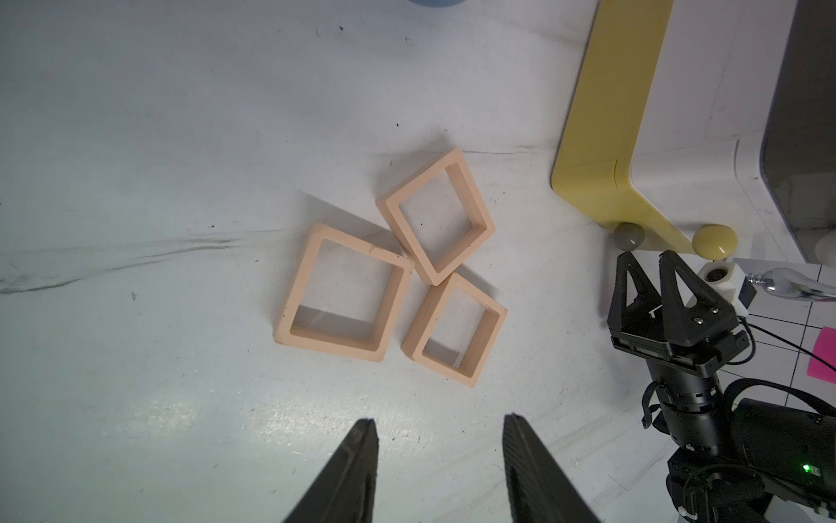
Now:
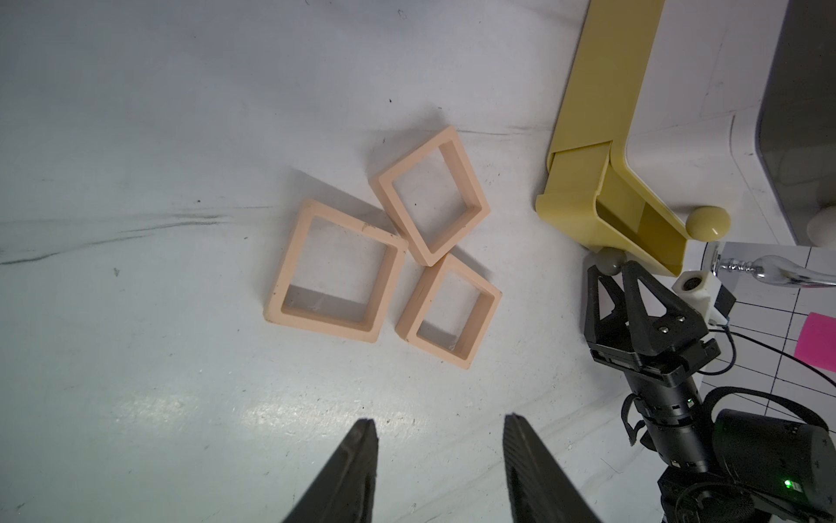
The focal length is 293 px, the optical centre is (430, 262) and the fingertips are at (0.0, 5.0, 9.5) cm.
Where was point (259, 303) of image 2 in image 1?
[269, 324]
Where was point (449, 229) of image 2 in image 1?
[454, 248]
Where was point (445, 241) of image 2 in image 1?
[450, 260]
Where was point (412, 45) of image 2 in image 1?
[418, 70]
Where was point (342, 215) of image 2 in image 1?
[350, 238]
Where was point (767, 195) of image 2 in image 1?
[774, 215]
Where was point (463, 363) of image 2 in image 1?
[469, 381]
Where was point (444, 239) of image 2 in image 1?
[449, 258]
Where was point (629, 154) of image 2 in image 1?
[633, 174]
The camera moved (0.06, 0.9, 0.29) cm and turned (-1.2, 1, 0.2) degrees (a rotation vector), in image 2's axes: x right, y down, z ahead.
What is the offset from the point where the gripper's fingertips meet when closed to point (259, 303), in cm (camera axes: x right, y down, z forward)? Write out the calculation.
In image 1: (269, 324)
Lens distortion: small, but non-square pixels can throw off triangulation
Depth by eye: about 17.6 cm
Right of the camera: about -10.3 cm
Down from the camera: about 2.3 cm
Offset = (right, down, depth) - fingertips = (-10.3, 2.3, 17.6) - (0.0, 5.0, 9.5) = (-10.3, -2.7, 8.1) cm
Would the fingertips close on that exact spot? no
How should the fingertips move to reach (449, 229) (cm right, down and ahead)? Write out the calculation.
In image 1: (454, 248)
Lens distortion: small, but non-square pixels can throw off triangulation
Depth by eye: about 23.4 cm
Right of the camera = (x - centre x) * depth / focal length = (449 - 430) * 23.4 / 293 = 1.5 cm
Down from the camera = (y - centre y) * depth / focal length = (229 - 262) * 23.4 / 293 = -2.6 cm
Offset = (right, down, depth) - fingertips = (1.5, -2.6, 23.4) - (0.0, 5.0, 9.5) = (1.5, -7.6, 13.9) cm
Would the fingertips close on that exact spot? no
